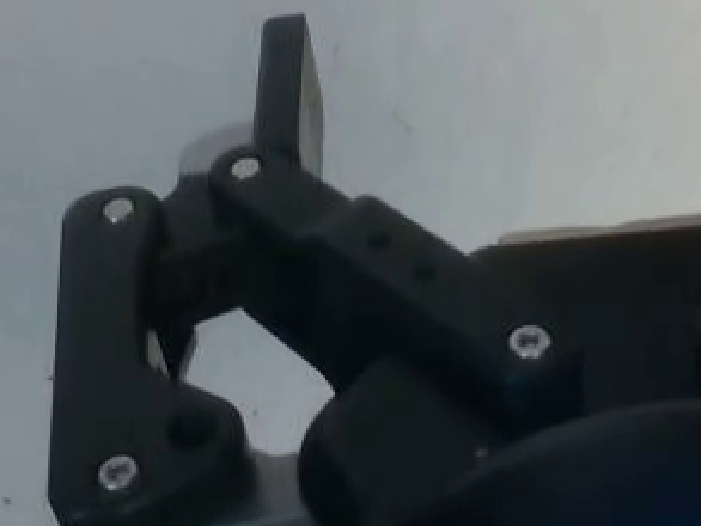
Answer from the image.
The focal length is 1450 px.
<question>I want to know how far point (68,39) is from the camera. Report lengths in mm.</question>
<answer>487 millimeters</answer>
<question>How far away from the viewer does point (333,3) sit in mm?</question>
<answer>467 millimeters</answer>
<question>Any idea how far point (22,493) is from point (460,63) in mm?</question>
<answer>302 millimeters</answer>
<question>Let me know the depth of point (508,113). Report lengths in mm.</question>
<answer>490 millimeters</answer>
